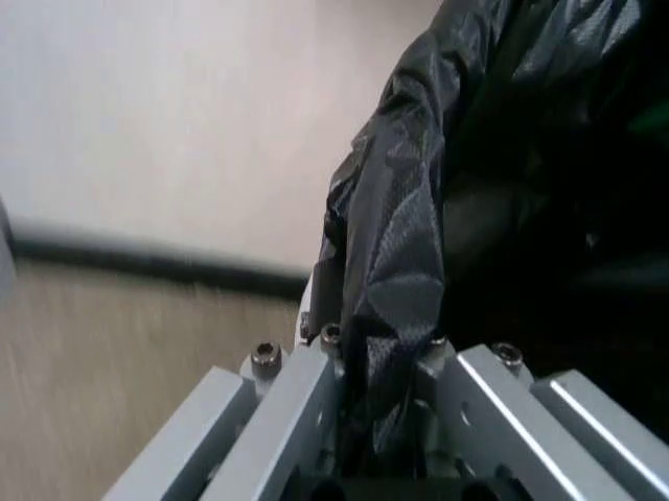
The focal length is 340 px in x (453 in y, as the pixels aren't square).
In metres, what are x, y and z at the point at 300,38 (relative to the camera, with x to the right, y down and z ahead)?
(-0.036, -0.179, 0.373)

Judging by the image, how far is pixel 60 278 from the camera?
0.511 metres

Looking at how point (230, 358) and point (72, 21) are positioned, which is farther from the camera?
point (230, 358)

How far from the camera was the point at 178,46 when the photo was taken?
1.235ft

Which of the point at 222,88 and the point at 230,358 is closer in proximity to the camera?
the point at 222,88

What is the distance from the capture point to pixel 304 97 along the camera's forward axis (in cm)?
40.2

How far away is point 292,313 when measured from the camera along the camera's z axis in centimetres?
54.4

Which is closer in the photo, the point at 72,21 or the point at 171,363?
the point at 72,21

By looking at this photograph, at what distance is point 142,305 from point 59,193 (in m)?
0.157

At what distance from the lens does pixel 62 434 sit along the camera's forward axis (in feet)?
1.248

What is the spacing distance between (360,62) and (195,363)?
1.189ft

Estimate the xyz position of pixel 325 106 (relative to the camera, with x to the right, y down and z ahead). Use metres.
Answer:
(-0.009, -0.133, 0.407)

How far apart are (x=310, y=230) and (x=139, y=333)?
0.269 meters

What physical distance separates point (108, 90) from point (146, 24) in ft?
0.271

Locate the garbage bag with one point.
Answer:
[402, 262]

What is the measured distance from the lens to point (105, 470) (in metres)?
0.365

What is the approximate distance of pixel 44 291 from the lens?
0.500 m

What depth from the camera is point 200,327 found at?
0.502 metres
